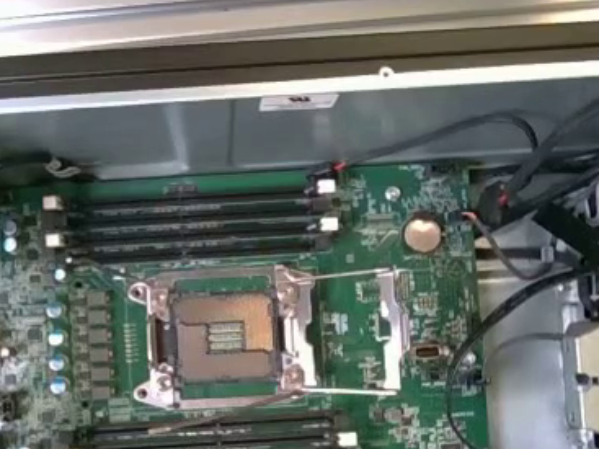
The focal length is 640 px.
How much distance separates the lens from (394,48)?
0.223 m

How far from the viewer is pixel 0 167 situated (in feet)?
0.986

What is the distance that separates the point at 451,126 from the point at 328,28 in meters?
0.120

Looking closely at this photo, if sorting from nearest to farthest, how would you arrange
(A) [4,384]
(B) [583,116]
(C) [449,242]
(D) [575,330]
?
1. (B) [583,116]
2. (D) [575,330]
3. (A) [4,384]
4. (C) [449,242]

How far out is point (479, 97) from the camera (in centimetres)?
26.3

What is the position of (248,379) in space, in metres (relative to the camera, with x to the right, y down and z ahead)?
(-0.028, 0.086, 0.348)

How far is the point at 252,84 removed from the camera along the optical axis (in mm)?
217

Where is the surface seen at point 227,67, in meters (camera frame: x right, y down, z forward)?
(-0.024, -0.051, 0.216)

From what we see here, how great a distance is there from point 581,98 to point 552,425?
0.200 meters

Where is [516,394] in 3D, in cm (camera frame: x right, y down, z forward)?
(12.4, 9.8, 37.7)

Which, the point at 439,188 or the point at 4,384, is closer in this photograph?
the point at 4,384

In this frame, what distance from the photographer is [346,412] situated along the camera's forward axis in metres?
0.346

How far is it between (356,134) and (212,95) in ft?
0.379

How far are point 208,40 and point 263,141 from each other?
10.6 centimetres

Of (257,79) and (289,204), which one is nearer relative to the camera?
(257,79)

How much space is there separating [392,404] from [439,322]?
5.3 cm

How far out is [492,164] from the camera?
0.375 meters

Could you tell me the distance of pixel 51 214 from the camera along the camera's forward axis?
337 mm

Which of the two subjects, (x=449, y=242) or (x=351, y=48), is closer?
(x=351, y=48)

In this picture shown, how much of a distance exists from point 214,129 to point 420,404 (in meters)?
0.190

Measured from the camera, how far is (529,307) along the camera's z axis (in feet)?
1.256

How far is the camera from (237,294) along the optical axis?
355 mm

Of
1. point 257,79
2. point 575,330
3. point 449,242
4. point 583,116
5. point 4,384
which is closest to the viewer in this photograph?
point 257,79
